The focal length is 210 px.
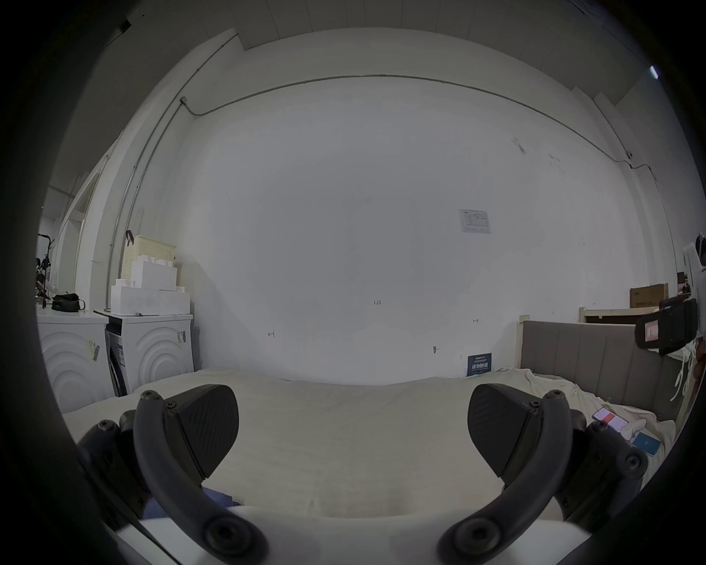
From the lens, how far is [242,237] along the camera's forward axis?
4.194ft

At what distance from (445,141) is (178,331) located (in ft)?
7.583

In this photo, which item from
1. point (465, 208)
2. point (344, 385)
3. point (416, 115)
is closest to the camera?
point (344, 385)

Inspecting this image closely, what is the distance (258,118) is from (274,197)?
1030 mm

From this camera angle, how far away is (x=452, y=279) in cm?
115.9

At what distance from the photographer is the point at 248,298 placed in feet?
4.037

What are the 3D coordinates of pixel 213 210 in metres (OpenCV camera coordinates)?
(-1.094, -0.571, 1.328)

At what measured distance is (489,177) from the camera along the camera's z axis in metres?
1.206

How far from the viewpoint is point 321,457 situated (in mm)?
447

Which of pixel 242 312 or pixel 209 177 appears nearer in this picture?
pixel 242 312

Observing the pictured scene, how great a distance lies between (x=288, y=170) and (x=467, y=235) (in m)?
1.301

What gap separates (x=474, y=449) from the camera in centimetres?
40.9

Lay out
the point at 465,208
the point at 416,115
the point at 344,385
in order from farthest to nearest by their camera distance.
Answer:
the point at 416,115
the point at 465,208
the point at 344,385

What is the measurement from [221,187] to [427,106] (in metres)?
1.883

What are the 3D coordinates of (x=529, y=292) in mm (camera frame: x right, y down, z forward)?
(1208, 62, 1098)

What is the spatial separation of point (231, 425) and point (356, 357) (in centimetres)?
113.3

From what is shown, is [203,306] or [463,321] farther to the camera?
[203,306]

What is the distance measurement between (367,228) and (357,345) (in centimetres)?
69.4

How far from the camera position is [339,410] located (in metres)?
0.752

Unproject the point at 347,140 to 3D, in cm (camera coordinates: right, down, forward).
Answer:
(-4.5, -105.5, 130.6)

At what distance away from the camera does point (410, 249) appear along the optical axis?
1194mm

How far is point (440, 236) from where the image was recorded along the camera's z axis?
1.191 meters

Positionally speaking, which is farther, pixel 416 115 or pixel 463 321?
pixel 416 115
